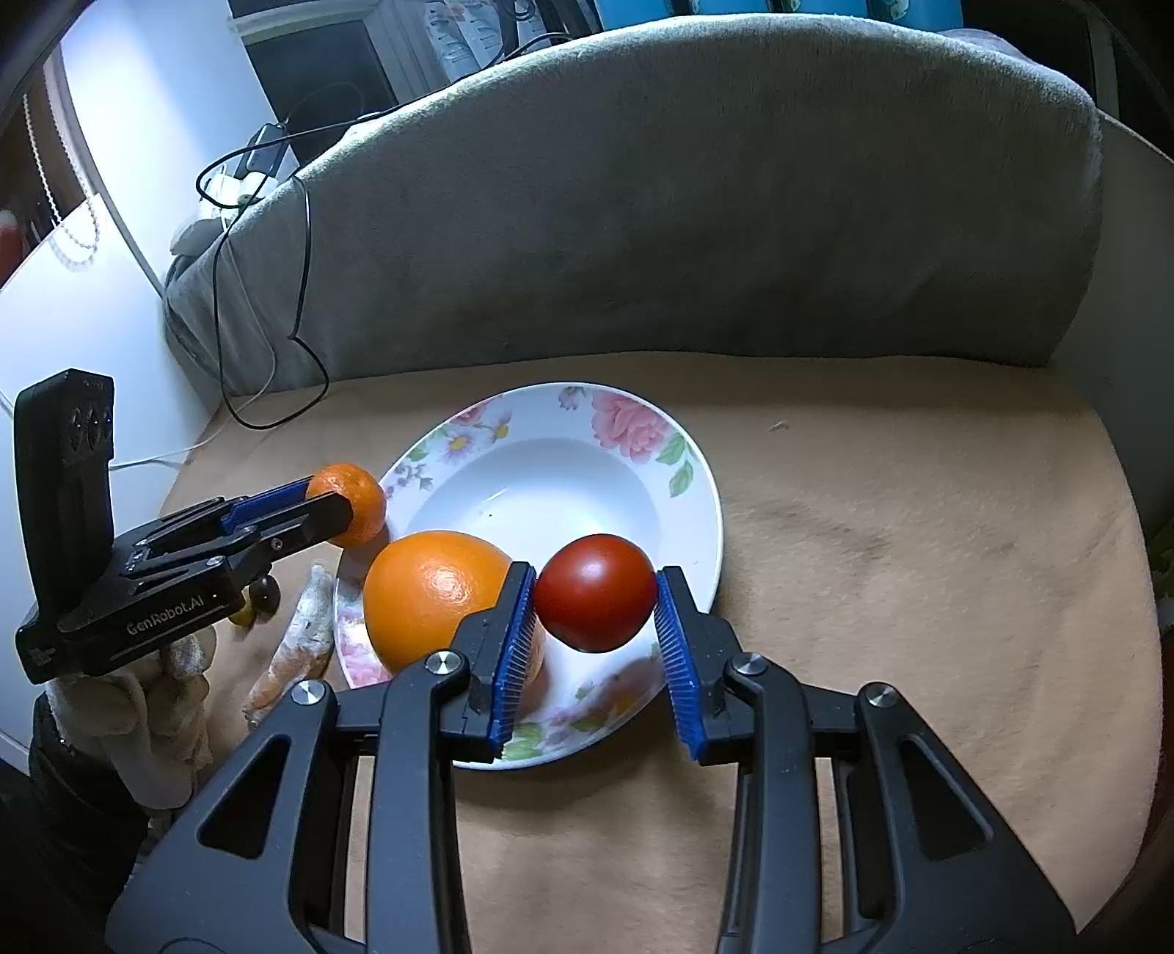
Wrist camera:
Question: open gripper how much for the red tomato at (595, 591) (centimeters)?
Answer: 2.9

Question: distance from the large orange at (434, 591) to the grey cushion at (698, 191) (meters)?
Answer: 0.201

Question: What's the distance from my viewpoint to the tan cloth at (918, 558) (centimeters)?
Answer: 14.6

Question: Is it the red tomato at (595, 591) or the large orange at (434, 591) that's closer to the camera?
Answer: red tomato

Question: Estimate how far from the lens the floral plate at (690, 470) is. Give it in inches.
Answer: 6.9

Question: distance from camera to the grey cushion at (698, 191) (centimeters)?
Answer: 18.1

